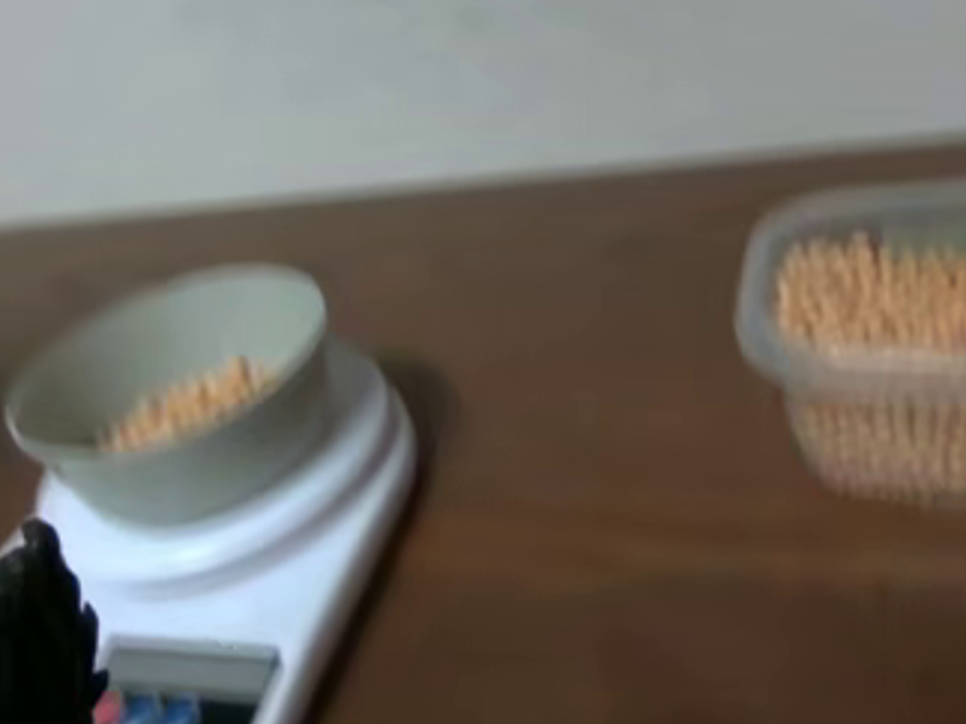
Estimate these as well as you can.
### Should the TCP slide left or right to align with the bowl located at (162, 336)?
Left

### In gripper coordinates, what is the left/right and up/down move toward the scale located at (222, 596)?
Left: 11.1 centimetres, down: 17.1 centimetres

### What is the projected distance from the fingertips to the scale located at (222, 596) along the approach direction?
Around 18.4 centimetres

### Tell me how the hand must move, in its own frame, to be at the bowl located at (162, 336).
Left: 16.4 centimetres, down: 12.8 centimetres, forward: 29.2 centimetres

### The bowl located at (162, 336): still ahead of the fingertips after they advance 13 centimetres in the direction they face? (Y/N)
Y

